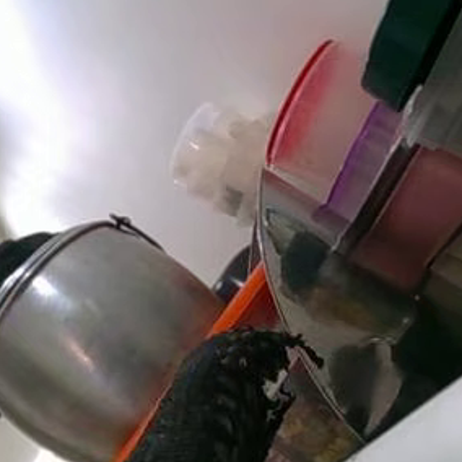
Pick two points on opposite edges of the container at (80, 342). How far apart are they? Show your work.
Real span ≈ 26.9 cm
Endpoints: (18, 425), (154, 244)
Apparent span = √((154 - 18)² + (425 - 244)²) = 226 px
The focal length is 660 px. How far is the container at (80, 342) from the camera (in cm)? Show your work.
Depth = focal length · real span / apparent span = 660 · 26.9 / 226 = 78.6 cm
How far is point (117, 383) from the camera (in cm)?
73.4
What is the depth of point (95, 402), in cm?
73.4
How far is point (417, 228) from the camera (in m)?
0.815
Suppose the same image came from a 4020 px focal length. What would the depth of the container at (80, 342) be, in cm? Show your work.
Depth = focal length · real span / apparent span = 4020 · 26.9 / 226 = 478.5 cm
